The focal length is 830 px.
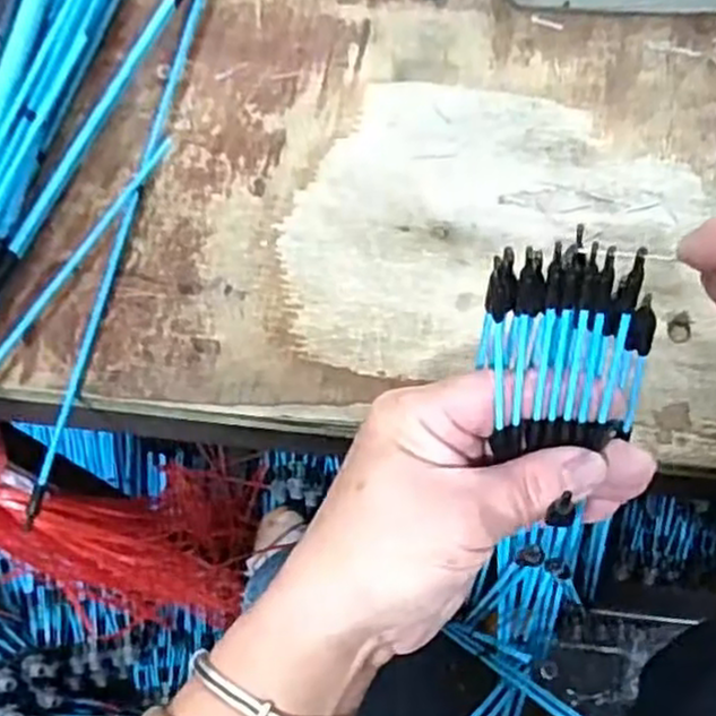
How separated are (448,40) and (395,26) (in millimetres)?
25

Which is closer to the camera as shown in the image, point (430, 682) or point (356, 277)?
point (356, 277)

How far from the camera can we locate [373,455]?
26.2cm

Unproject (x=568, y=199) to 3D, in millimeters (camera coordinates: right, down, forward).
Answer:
(92, -66, 369)

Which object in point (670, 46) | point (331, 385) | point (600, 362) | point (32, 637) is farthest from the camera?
point (32, 637)

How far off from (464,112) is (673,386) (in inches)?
6.00

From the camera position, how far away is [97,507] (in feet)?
1.92

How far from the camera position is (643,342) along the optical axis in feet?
0.78

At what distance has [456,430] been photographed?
26.5cm

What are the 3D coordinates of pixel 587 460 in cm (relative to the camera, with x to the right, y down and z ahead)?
(7.5, 3.3, 26.3)

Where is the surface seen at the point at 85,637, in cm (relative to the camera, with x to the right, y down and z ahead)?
(-31.4, 32.6, 97.4)

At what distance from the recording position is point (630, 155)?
37.2 cm

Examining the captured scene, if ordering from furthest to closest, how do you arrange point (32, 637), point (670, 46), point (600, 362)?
point (32, 637) > point (670, 46) > point (600, 362)

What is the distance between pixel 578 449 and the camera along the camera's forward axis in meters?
0.26

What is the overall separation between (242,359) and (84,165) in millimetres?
112

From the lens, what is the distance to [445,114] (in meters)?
0.39

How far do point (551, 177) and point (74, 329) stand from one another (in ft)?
0.68

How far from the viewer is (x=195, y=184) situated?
38.9cm

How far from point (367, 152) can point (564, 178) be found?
0.282 feet

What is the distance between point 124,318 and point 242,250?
55 millimetres

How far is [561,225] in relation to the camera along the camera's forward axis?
0.36m

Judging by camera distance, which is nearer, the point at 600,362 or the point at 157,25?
the point at 600,362

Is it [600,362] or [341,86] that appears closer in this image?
[600,362]
